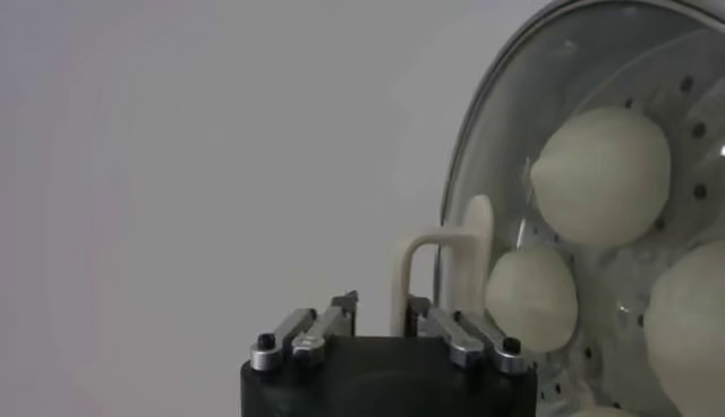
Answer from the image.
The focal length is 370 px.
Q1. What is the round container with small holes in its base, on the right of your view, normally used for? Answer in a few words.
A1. Steaming food

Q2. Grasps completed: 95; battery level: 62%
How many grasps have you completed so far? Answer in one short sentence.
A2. I have completed 95 grasps so far.

Q3. What's the range from the camera to pixel (143, 263), in cm? Roughly is fine.
A3. 48

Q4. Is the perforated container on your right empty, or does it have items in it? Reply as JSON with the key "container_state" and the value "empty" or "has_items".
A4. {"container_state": "has_items"}

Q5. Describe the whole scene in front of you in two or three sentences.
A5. Your dark gripper with metallic fingers is at the bottom of the view, next to a cream-coloured handle. On the right is a round, see-through container with a perforated base, holding several pale, rounded items that look like buns. The rest of the view is a plain, light grey surface.

Q6. Say the depth of the steamed baozi at (599, 176). Answer in cm. Roughly is fine.
A6. 19

